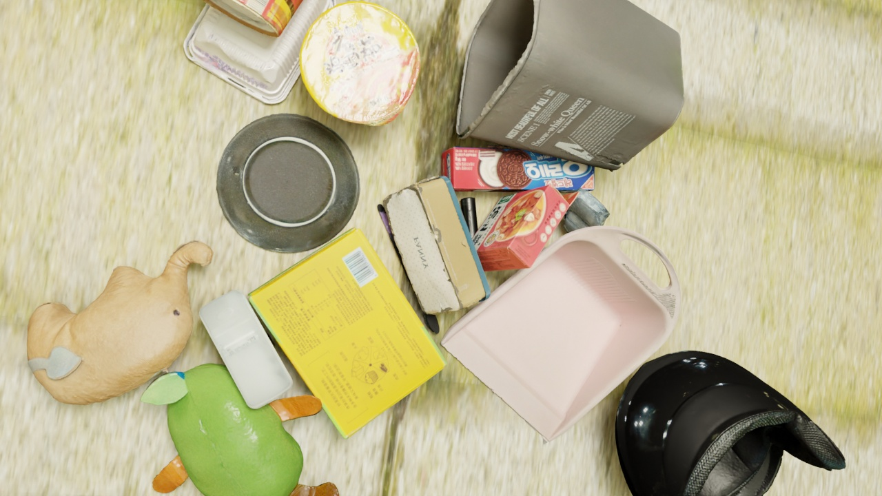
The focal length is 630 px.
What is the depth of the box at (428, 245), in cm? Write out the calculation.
Endpoints: (410, 185), (462, 309)
Actual size ≈ 17.0 cm
Size in pixels = sqrt((462 - 410)^2 + (309 - 185)^2) = 134 px
Depth = focal length * actual size / size in pixels = 630 * 17.0 / 134 = 79.9 cm
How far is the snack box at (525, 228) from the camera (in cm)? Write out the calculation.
Endpoints: (546, 185), (488, 271)
Actual size ≈ 13.3 cm
Size in pixels = sqrt((546 - 488)^2 + (271 - 185)^2) = 104 px
Depth = focal length * actual size / size in pixels = 630 * 13.3 / 104 = 80.6 cm
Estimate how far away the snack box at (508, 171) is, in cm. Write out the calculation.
Endpoints: (441, 168), (594, 168)
Actual size ≈ 20.8 cm
Size in pixels = 594 - 441 = 153 px
Depth = focal length * actual size / size in pixels = 630 * 20.8 / 153 = 85.6 cm
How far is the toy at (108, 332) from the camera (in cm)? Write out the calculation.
Endpoints: (25, 349), (212, 256)
Actual size ≈ 23.7 cm
Size in pixels = sqrt((212 - 25)^2 + (349 - 256)^2) = 209 px
Depth = focal length * actual size / size in pixels = 630 * 23.7 / 209 = 71.4 cm
